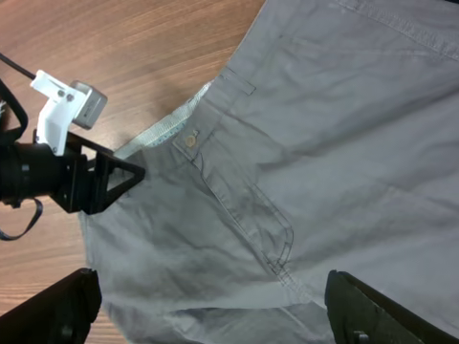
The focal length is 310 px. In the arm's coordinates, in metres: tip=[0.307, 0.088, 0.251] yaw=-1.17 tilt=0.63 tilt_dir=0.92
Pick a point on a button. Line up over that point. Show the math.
Button: at (189, 140)
Where the gripper would land: (293, 227)
Error right in the image ~ -0.126 m
Error up in the image ~ 0.105 m
Image right, in the arm's axes = (cos(yaw), sin(yaw)) = (cos(-1.17), sin(-1.17)) = (0.390, -0.921)
Image up, in the arm's axes = (-sin(yaw), cos(yaw)) = (0.921, 0.390)
Move = error right * image right + error up * image up = -0.126 * (0.390, -0.921) + 0.105 * (0.921, 0.390) = (0.048, 0.157) m
Goal = tip + move = (0.307, 0.088) + (0.048, 0.157) = (0.355, 0.245) m
Length of the move = sqrt(0.048**2 + 0.157**2) = 0.164 m
Lined up before moving (within 0.02 m)? 0.164 >= 0.02, so no
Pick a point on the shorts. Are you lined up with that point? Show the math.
Shorts: at (359, 143)
Where the gripper would land: (293, 227)
Error right in the image ~ 0.069 m
Error up in the image ~ 0.089 m
Image right, in the arm's axes = (cos(yaw), sin(yaw)) = (cos(-1.17), sin(-1.17)) = (0.390, -0.921)
Image up, in the arm's axes = (-sin(yaw), cos(yaw)) = (0.921, 0.390)
Move = error right * image right + error up * image up = 0.069 * (0.390, -0.921) + 0.089 * (0.921, 0.390) = (0.109, -0.029) m
Goal = tip + move = (0.307, 0.088) + (0.109, -0.029) = (0.416, 0.059) m
Length of the move = sqrt(0.109**2 + (-0.029)**2) = 0.113 m
Lined up (within 0.02 m)? 0.113 >= 0.02, so no
